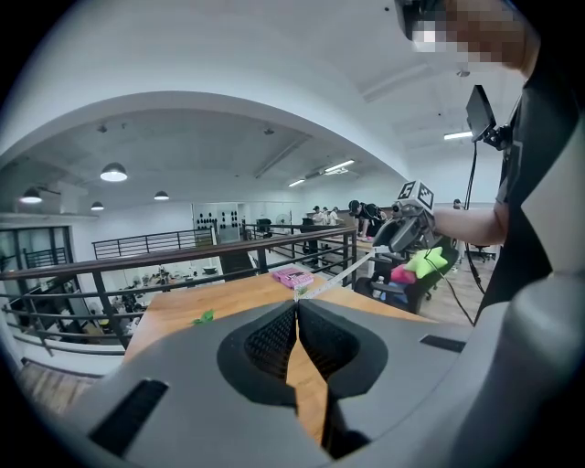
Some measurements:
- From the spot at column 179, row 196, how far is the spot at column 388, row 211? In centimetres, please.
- about 820.7 cm
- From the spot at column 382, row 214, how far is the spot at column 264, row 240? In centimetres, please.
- about 217.7 cm
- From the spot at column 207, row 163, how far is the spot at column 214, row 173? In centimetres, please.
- about 78.0 cm
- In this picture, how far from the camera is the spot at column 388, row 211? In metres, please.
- about 4.624 m
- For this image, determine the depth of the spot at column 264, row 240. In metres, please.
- about 1.079 m
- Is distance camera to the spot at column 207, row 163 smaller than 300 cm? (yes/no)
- no
